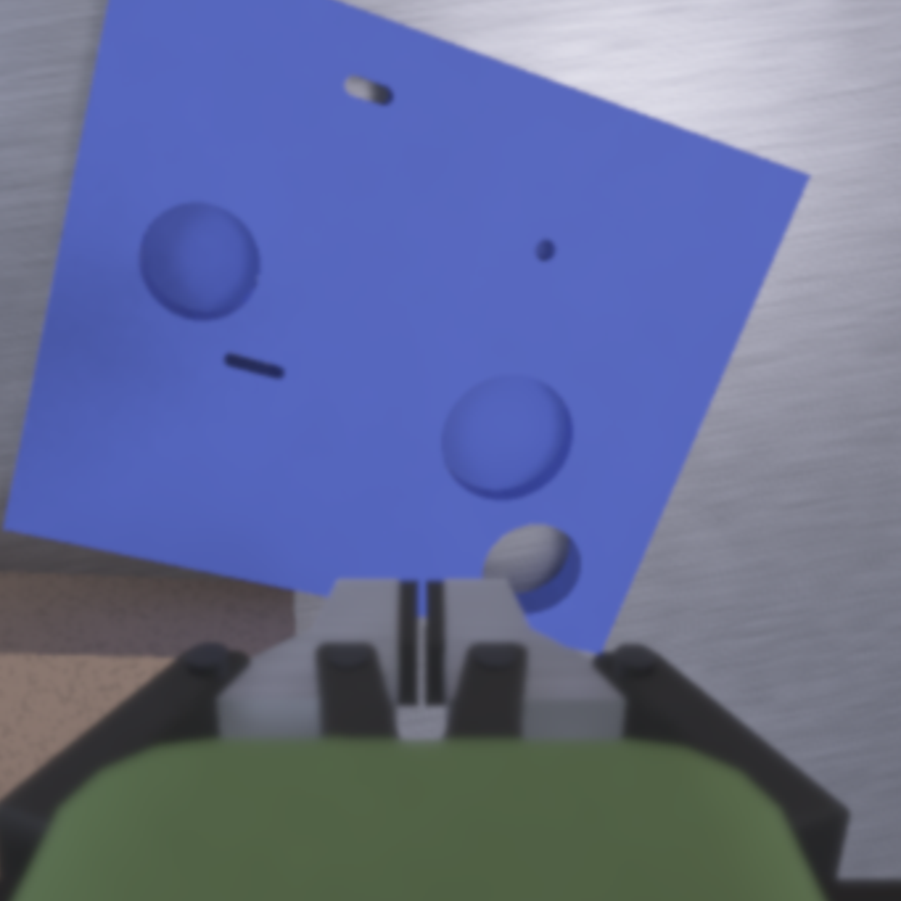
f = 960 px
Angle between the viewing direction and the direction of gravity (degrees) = 24
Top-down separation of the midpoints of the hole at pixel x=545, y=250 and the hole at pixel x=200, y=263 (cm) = 9.2
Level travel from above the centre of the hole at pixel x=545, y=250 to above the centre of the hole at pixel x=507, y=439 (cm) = 5.5
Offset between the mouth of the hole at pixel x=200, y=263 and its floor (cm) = 1.1
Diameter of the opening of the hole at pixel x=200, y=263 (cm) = 3.1
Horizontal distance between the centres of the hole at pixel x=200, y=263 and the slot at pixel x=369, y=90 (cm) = 6.1
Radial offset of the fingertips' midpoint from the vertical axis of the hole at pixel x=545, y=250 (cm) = 5.8
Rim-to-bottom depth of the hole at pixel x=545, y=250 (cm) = 0.5
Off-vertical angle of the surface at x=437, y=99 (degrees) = 90
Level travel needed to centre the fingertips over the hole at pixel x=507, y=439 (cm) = 5.7
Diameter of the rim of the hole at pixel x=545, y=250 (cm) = 0.6
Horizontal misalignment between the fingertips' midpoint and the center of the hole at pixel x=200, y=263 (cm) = 4.2
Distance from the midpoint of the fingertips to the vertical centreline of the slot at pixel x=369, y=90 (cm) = 6.1
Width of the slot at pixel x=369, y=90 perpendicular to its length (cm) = 0.5
